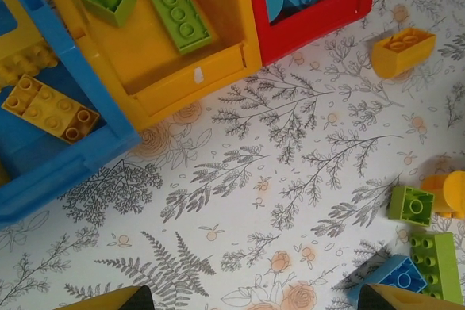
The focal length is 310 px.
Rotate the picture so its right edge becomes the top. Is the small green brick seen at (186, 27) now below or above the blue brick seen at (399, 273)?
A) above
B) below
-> B) below
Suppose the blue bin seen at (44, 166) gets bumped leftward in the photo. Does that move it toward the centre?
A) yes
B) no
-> B) no
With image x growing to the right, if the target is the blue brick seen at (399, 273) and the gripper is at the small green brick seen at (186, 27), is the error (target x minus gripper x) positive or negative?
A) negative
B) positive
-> B) positive
